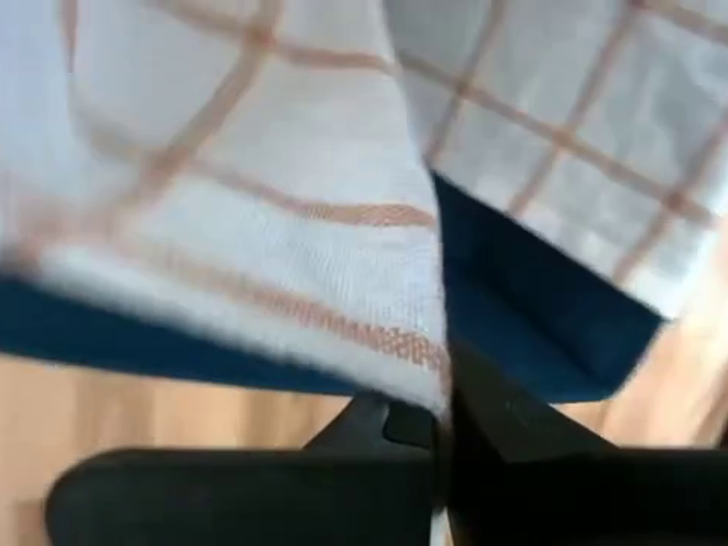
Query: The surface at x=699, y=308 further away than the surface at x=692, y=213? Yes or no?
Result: Yes.
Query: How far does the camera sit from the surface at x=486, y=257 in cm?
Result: Along the camera's viewing axis, the surface at x=486, y=257 is 27.1 cm out.
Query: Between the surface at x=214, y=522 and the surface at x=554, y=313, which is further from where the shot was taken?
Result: In terms of distance to the camera, between the surface at x=554, y=313 and the surface at x=214, y=522 the larger belongs to the surface at x=554, y=313.
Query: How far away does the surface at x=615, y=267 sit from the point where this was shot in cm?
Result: Relative to the camera, the surface at x=615, y=267 sits at a depth of 21.3 cm.
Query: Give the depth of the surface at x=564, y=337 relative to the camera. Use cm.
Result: The photo places the surface at x=564, y=337 at a depth of 23.5 cm.
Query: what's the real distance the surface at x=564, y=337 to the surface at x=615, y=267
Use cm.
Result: A straight line from the surface at x=564, y=337 to the surface at x=615, y=267 would be 4.2 cm long.
